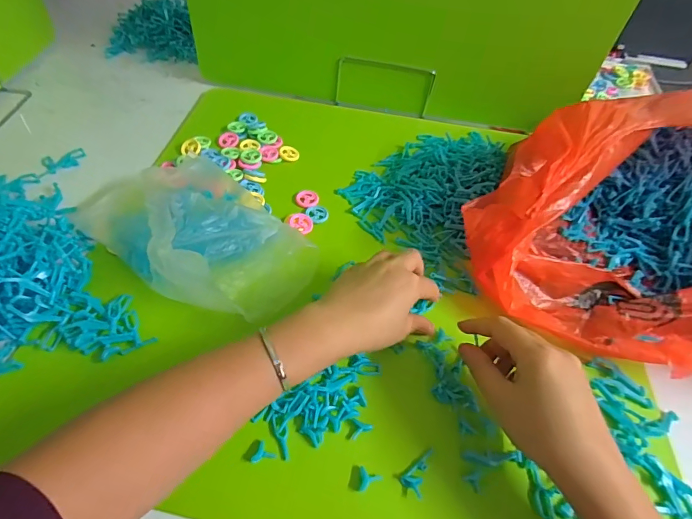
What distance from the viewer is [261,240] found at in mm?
426

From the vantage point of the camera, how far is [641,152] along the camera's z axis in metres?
0.53

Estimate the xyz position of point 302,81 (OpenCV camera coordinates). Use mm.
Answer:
(-81, -320, 724)

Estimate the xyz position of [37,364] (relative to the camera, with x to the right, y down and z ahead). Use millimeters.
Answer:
(-286, 97, 351)

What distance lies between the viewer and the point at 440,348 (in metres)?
0.41

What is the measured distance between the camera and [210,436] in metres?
0.27

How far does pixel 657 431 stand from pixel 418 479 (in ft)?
0.71

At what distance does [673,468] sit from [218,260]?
443 mm

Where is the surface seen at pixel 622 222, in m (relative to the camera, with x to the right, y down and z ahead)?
(0.335, -0.045, 0.527)

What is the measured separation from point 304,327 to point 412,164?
330 mm

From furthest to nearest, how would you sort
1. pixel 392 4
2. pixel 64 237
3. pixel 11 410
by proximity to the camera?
pixel 392 4
pixel 64 237
pixel 11 410

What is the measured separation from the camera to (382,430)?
14.08 inches

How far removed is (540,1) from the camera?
67.3 cm

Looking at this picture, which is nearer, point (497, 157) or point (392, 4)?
point (497, 157)

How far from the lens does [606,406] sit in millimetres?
393

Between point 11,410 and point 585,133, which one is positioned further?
point 585,133

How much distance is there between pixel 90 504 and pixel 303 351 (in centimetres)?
16.2

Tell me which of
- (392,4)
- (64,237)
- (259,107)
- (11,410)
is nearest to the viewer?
(11,410)

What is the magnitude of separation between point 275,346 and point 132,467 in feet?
0.39

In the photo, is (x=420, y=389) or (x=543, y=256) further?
(x=543, y=256)

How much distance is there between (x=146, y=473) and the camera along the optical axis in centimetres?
23.9

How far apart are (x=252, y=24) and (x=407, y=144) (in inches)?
12.25

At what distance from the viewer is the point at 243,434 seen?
34.0 cm
